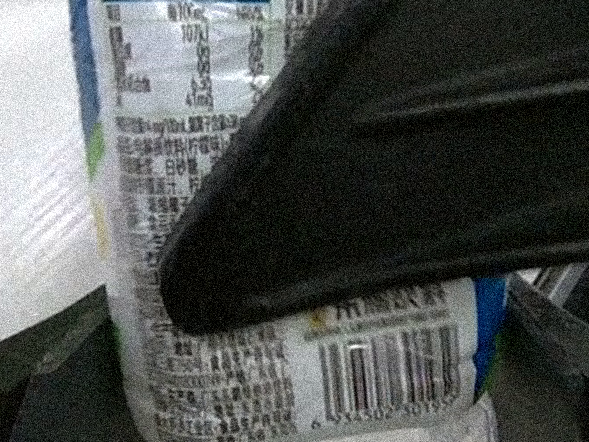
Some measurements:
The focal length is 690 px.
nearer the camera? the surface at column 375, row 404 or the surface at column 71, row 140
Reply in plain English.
Between the surface at column 375, row 404 and the surface at column 71, row 140, the one that comes first in depth is the surface at column 375, row 404.

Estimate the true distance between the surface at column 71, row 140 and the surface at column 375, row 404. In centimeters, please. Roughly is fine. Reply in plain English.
Between the surface at column 71, row 140 and the surface at column 375, row 404, the distance is 23cm.

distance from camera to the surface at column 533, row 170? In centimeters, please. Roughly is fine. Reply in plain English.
The surface at column 533, row 170 sits 9cm from the camera.

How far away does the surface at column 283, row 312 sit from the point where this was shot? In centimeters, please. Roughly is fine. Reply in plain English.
The estimated depth of the surface at column 283, row 312 from the camera is 10cm.

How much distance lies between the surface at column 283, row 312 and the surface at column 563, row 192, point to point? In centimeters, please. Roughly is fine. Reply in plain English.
The real-world distance between the surface at column 283, row 312 and the surface at column 563, row 192 is approximately 4cm.

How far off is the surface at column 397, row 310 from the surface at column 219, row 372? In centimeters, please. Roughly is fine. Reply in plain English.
A straight line from the surface at column 219, row 372 to the surface at column 397, row 310 would be 3cm long.

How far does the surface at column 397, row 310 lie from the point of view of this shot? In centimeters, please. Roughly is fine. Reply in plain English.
The estimated depth of the surface at column 397, row 310 from the camera is 11cm.

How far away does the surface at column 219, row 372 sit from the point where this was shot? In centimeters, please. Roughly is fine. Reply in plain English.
Looking through the camera, the surface at column 219, row 372 is about 10cm away.

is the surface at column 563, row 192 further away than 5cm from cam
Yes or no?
yes

